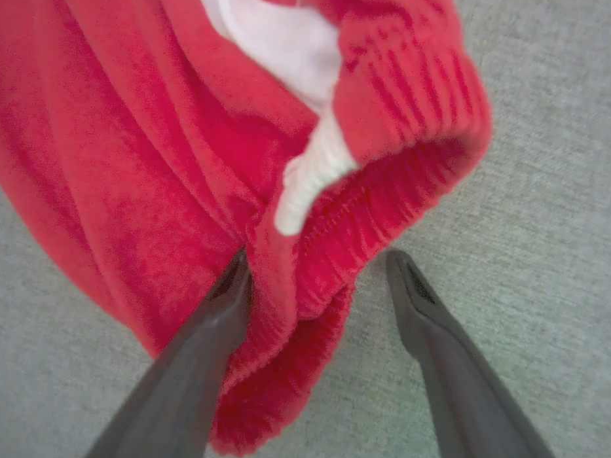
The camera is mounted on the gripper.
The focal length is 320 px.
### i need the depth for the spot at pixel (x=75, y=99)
10.6 cm

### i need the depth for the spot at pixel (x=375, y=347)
9.5 cm

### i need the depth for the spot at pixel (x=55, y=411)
11.8 cm

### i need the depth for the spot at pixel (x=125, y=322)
10.9 cm

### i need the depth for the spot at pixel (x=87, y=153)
10.5 cm

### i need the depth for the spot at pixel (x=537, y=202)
8.7 cm

